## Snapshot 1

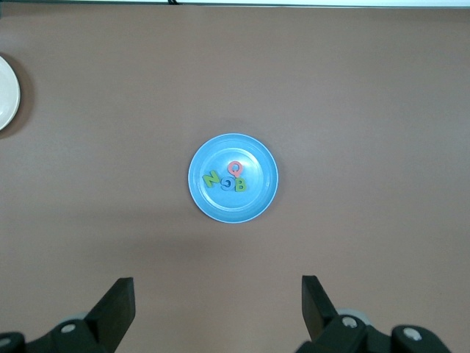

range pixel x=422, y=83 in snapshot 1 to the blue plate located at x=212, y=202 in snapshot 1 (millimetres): 550
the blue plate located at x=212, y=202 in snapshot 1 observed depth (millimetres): 640
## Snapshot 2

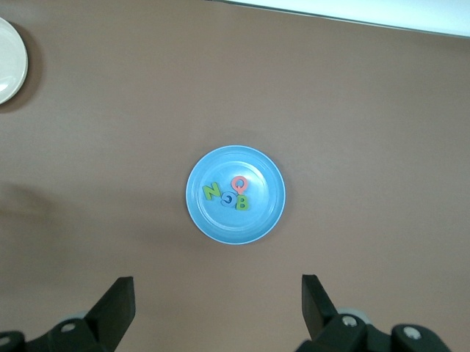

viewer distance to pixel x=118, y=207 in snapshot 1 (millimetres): 648
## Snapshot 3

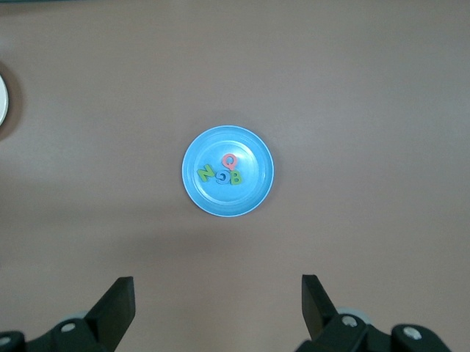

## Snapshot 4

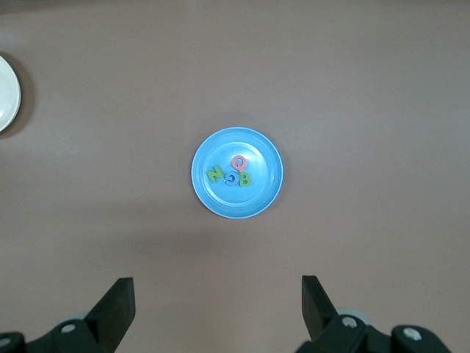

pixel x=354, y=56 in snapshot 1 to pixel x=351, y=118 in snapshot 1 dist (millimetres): 141
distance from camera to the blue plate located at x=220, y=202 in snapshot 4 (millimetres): 630
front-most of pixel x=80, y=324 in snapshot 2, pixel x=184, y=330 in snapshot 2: pixel x=80, y=324 in snapshot 2
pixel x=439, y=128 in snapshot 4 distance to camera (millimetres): 625
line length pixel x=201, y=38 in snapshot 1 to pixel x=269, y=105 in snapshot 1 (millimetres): 215
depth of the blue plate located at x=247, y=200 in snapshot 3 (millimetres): 627
